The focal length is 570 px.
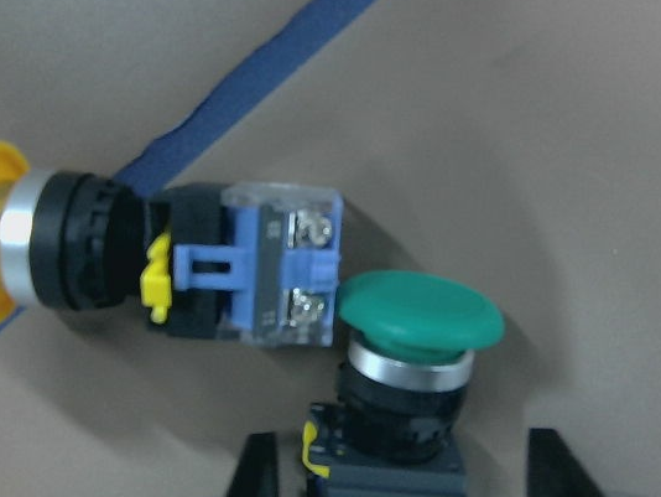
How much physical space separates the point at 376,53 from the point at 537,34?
41mm

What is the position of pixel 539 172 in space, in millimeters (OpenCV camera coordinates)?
(54, -20, 148)

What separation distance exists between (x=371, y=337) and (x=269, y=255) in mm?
30

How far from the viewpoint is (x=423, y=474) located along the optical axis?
127 millimetres

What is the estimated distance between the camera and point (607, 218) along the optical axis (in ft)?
0.493

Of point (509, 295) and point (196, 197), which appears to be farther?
point (509, 295)

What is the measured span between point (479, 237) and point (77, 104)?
0.346ft

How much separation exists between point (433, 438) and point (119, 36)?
0.389ft

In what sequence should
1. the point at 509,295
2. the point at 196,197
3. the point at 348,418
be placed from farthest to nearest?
the point at 509,295 → the point at 348,418 → the point at 196,197

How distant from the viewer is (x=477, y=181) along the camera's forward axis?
0.147m

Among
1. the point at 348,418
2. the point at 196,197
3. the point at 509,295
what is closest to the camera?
the point at 196,197

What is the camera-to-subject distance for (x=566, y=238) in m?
0.151

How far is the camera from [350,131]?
14.4cm

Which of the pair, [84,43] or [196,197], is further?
[84,43]

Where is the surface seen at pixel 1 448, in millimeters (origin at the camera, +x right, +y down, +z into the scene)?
(-87, 53, 155)

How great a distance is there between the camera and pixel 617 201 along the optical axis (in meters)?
0.150

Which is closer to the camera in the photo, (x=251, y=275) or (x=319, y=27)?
(x=251, y=275)

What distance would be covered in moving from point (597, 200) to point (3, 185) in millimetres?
140

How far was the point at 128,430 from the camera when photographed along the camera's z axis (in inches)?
6.11

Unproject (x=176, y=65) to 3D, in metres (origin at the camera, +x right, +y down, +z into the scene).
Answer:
(-0.037, -0.044, 0.140)

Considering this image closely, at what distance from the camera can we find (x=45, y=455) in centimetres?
15.5

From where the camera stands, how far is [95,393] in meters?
0.153

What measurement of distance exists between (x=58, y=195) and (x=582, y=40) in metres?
0.127
